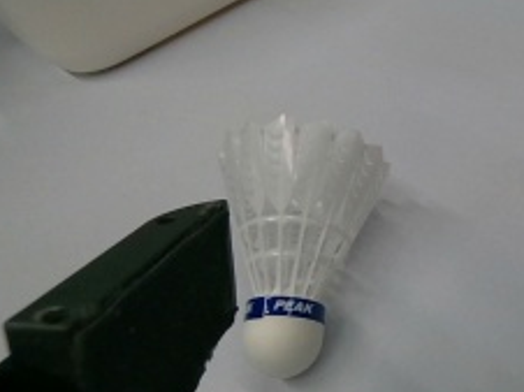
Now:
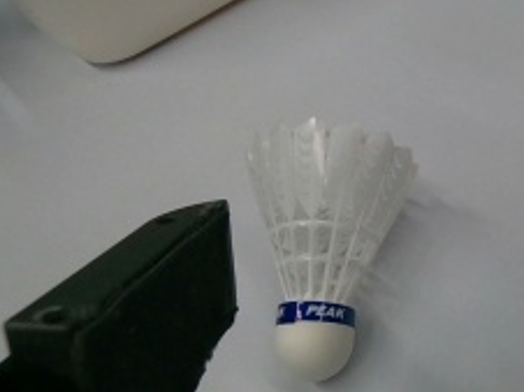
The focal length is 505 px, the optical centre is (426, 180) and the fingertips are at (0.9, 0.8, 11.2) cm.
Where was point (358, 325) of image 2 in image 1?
[327, 321]
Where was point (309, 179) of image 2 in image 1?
[278, 175]
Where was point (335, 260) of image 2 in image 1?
[304, 256]
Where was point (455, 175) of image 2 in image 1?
[430, 176]
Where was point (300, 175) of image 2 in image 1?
[269, 171]
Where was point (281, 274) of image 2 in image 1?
[250, 270]
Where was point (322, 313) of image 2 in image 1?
[290, 308]
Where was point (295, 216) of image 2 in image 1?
[264, 212]
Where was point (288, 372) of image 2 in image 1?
[255, 368]
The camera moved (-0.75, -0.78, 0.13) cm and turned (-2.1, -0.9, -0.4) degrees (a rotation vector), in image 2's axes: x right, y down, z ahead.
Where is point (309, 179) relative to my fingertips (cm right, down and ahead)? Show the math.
Same point in image 1: (278, 175)
Lens distortion: small
Corrected for the turn = (278, 175) rotated by (2.1, 0.9, 0.4) degrees = (287, 156)
Disparity in y = 156 - 179 = -23 px
Pixels from centre = 156 - 180 = -24 px
Depth = (focal length · move down - pixels from centre · move ahead) / disparity = (505 · (-0.78) - (-24) · 0.13) / (-23) = (-393.9 - (-3.12)) / (-23) = -390.78 / (-23) = 17.0 cm
Right of the camera = (x - centre x) · depth / focal length = (309 - 426) · 17.0 / 505 = -3.9 cm
Down from the camera = (y - centre y) · depth / focal length = (179 - 180) · 17.0 / 505 = 0.0 cm
From the fingertips = (right, down, depth) - fingertips = (-3.9, 0.0, 17.0) - (0.9, 0.8, 11.2) = (-4.8, -0.8, 5.8) cm
If I closed now, would that point be between the fingertips? no
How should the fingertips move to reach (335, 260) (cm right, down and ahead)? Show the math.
Same point in image 1: (304, 256)
Lens distortion: small
Corrected for the turn = (304, 256) rotated by (2.1, 0.9, 0.4) degrees = (312, 236)
Disparity in y = 236 - 260 = -24 px
Pixels from centre = 236 - 180 = 56 px
Depth = (focal length · move down - pixels from centre · move ahead) / disparity = (505 · (-0.78) - 56 · 0.13) / (-24) = (-393.9 - 7.28) / (-24) = -401.18 / (-24) = 16.7 cm
Right of the camera = (x - centre x) · depth / focal length = (335 - 426) · 16.7 / 505 = -3.0 cm
Down from the camera = (y - centre y) · depth / focal length = (260 - 180) · 16.7 / 505 = 2.6 cm
From the fingertips = (right, down, depth) - fingertips = (-3.0, 2.6, 16.7) - (0.9, 0.8, 11.2) = (-3.9, 1.8, 5.5) cm
If I closed now, would that point be between the fingertips? no
